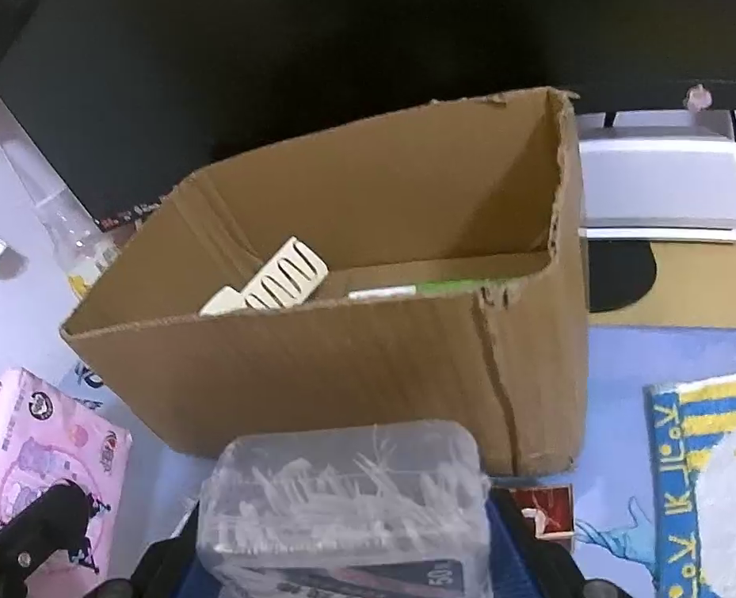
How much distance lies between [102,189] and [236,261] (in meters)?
0.134

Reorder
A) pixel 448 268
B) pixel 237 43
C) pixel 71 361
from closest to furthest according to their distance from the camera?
pixel 237 43 < pixel 448 268 < pixel 71 361

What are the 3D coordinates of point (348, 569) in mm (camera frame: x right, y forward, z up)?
(-3, 71, -44)

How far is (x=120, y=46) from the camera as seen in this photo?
24.9cm

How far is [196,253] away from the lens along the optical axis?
305 mm

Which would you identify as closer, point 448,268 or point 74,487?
point 74,487

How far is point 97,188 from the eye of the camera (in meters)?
0.342

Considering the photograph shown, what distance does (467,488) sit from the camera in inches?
2.92

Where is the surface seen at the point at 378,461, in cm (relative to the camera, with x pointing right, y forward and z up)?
(0.2, 8.1, -2.8)

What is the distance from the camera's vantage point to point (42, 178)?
0.432 metres

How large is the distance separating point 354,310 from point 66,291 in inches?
17.84

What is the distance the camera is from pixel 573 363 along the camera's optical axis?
142 millimetres

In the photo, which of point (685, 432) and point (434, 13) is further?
point (434, 13)

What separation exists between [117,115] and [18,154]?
22.7cm

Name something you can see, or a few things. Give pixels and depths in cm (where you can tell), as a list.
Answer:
- clear floss-pick box (350, 518)
- cardboard box (359, 352): 14.2 cm

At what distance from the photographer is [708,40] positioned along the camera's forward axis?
174 mm

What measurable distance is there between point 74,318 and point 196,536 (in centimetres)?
18.2

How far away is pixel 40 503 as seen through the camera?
0.133 meters
